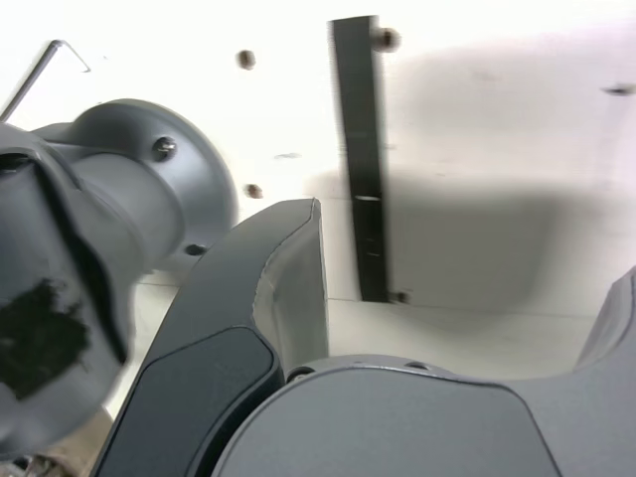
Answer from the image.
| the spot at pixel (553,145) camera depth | 16 centimeters. |
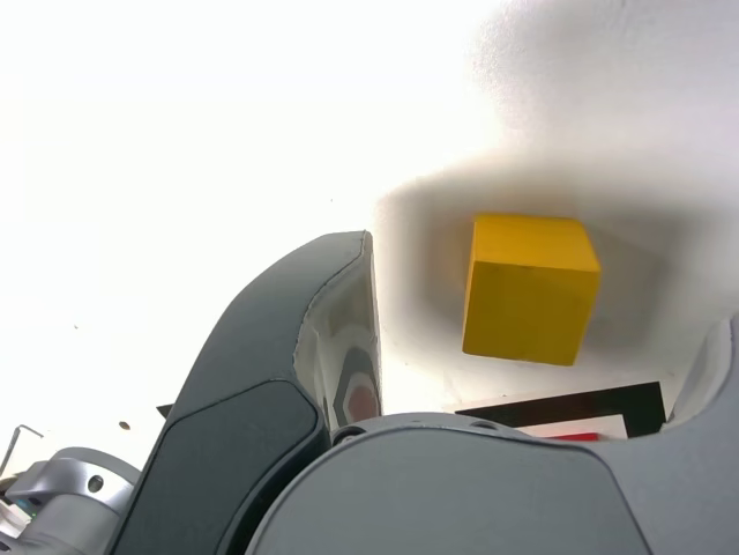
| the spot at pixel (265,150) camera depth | 19 centimeters. |
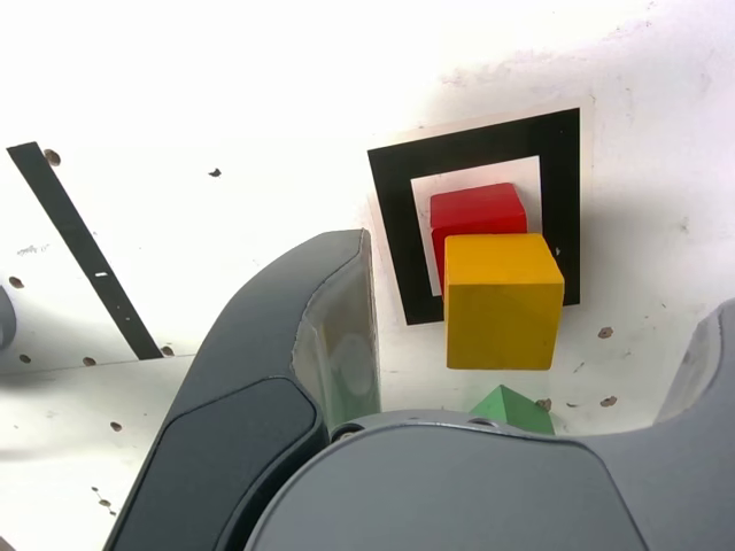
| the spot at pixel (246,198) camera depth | 24 centimeters. |
